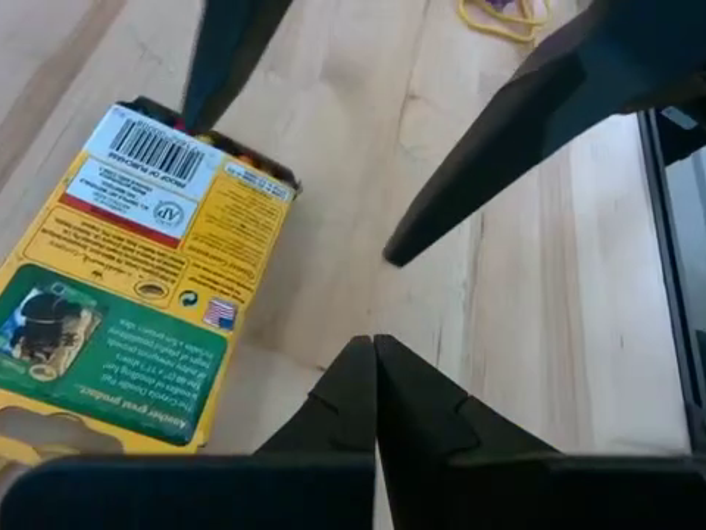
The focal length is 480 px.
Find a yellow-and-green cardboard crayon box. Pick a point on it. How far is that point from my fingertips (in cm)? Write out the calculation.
Where the fingertips would meet: at (374, 353), depth ≈ 11.0 cm
Yellow-and-green cardboard crayon box: at (88, 343), depth ≈ 13.1 cm
Forward = object depth − fingertip depth = 13.1 − 11.0 = 2.1 cm
Right of the fingertips ≈ -7.7 cm
Down from the fingertips ≈ 0.1 cm
Total distance = √(forward² + right² + down²) = √(2.1² + (-7.7)² + 0.1²) = 8.0 cm
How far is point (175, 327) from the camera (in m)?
0.142
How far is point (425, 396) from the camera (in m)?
0.074
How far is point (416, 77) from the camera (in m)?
0.255
